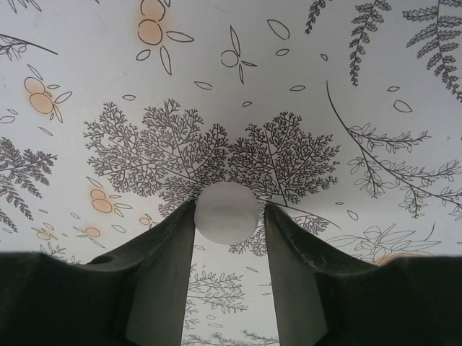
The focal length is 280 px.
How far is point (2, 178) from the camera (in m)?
0.151
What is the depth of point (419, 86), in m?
0.111
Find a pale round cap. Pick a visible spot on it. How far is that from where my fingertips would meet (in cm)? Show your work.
Where the fingertips would meet: at (229, 208), depth ≈ 14.9 cm
Pale round cap: at (226, 210), depth ≈ 13.8 cm
Forward = object depth - fingertip depth = 13.8 - 14.9 = -1.1 cm
Right of the fingertips ≈ -0.1 cm
Down from the fingertips ≈ 0.0 cm
Distance = √(forward² + right² + down²) = √((-1.1)² + (-0.1)² + 0.0²) = 1.1 cm
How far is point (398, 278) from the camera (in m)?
0.035
